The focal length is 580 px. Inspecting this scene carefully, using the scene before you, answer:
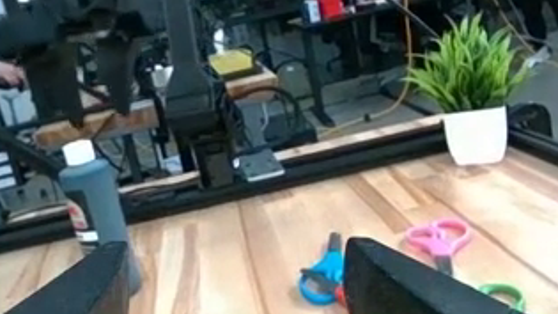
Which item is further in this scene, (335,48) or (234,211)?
(335,48)

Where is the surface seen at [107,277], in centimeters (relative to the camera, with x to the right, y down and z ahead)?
(-2.6, 1.8, 8.4)

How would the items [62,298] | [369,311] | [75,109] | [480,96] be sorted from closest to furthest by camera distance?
[62,298], [369,311], [75,109], [480,96]

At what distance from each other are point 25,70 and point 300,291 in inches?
12.06

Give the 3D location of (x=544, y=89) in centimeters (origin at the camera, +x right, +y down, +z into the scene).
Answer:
(182.3, -46.3, 432.2)

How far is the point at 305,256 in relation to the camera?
57.8 centimetres

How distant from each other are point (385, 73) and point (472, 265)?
3.896 metres

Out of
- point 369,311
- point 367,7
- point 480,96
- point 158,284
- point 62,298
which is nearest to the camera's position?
point 62,298

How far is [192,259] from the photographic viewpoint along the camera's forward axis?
2.019 feet

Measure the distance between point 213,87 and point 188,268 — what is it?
24.3 cm

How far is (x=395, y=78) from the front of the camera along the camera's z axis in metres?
4.330

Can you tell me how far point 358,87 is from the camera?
4304 mm

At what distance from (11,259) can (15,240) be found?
40 mm

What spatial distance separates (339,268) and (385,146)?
0.333m

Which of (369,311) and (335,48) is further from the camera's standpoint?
(335,48)

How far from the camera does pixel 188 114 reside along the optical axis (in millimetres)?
726

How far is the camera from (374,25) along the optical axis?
13.870 ft

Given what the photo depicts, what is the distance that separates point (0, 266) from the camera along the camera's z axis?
27.11 inches

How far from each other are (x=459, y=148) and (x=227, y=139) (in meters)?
0.284

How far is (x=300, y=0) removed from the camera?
13.180ft

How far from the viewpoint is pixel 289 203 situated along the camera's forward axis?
72.9 centimetres

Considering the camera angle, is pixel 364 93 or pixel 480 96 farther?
pixel 364 93

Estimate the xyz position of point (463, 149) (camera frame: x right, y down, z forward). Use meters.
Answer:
(0.216, -0.008, 0.727)
